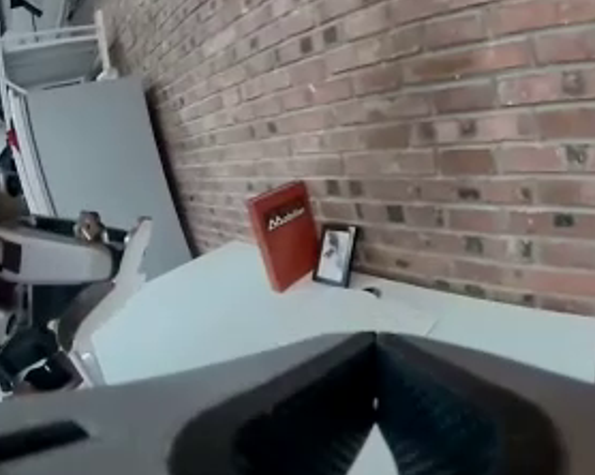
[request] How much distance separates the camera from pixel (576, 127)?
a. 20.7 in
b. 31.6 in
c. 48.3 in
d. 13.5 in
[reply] d
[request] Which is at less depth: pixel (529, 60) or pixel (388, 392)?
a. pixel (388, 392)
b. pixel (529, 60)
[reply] a
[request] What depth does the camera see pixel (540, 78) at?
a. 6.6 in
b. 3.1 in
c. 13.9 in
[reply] c
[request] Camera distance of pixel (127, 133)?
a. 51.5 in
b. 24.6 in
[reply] a
